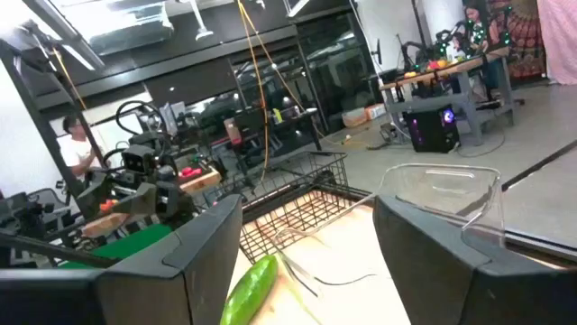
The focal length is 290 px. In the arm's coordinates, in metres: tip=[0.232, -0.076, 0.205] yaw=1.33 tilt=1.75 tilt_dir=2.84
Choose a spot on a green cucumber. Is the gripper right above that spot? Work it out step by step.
Green cucumber: pixel (251, 290)
Going straight down, the gripper lands: below the image
Gap right in the image ≈ -0.129 m
Gap up in the image ≈ 0.273 m
Image right, in the arm's axes = (cos(yaw), sin(yaw)) = (cos(1.33), sin(1.33)) = (0.238, 0.971)
Image up, in the arm's axes = (-sin(yaw), cos(yaw)) = (-0.971, 0.238)
Move = gap right · image right + gap up · image up = -0.129 · (0.238, 0.971) + 0.273 · (-0.971, 0.238) = (-0.296, -0.060) m
Goal = tip + move = (0.232, -0.076) + (-0.296, -0.060) = (-0.064, -0.136) m
Length of the move = √((-0.296)² + (-0.060)²) = 0.302 m
Lined up (within 0.02 m)? 0.302 ≥ 0.02, so no
